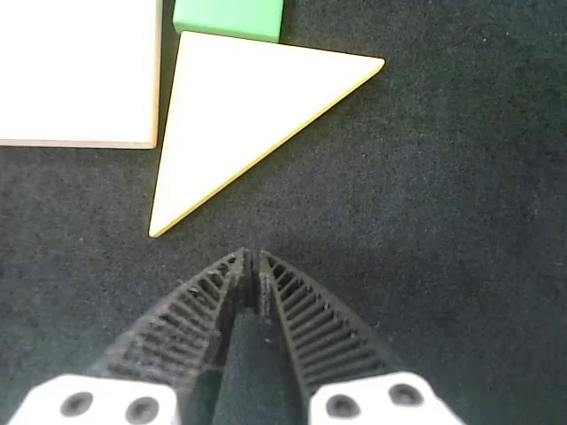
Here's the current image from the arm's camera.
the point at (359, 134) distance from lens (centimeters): 14.3
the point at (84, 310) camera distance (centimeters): 13.1
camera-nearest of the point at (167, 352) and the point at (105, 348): point at (167, 352)
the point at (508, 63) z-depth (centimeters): 14.9
